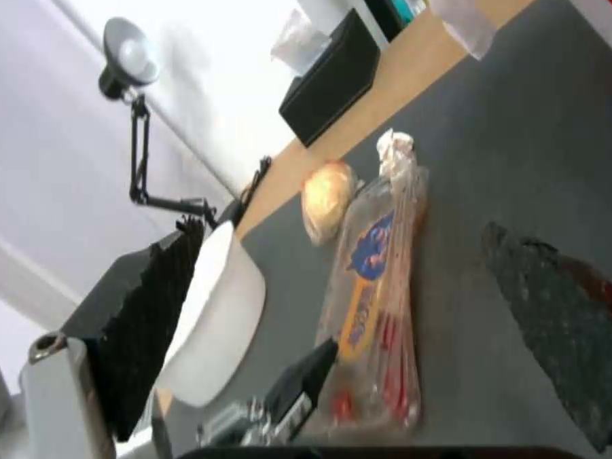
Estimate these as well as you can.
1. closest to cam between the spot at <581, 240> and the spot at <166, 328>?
the spot at <166, 328>
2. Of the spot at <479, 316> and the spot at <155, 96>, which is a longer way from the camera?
the spot at <155, 96>
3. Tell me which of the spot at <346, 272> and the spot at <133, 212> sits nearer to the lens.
the spot at <346, 272>
